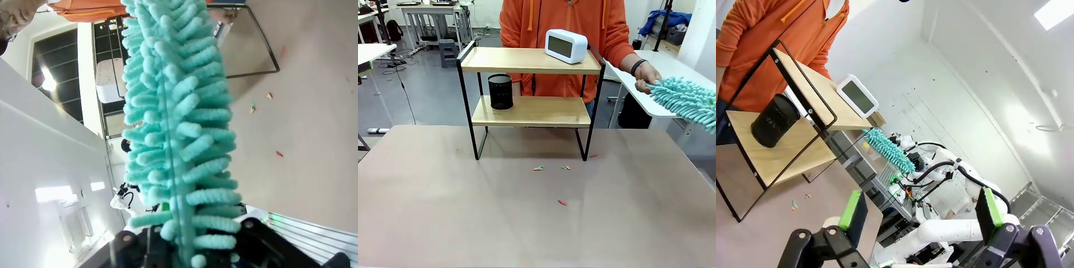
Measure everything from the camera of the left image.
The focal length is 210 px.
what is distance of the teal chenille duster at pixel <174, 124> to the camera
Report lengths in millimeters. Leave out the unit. 116
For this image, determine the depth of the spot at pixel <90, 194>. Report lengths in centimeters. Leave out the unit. 400.7
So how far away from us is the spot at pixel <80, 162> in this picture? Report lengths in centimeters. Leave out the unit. 401.7
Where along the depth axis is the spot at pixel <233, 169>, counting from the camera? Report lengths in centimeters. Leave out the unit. 85.2
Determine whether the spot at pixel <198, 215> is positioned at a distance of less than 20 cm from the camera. yes
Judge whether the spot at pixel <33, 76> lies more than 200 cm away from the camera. yes
